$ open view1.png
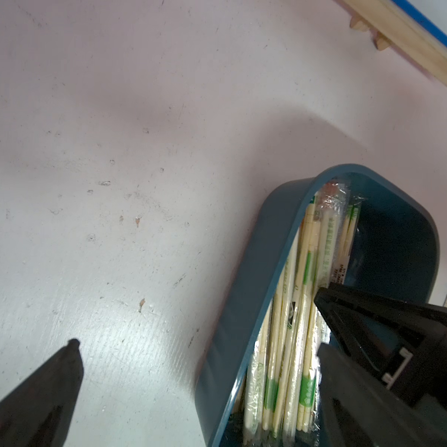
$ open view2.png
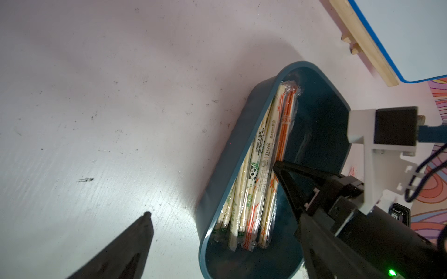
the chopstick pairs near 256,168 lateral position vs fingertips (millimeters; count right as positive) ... 47
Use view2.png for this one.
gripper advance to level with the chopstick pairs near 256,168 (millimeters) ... 119
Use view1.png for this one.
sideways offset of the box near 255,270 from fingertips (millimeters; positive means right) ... 46
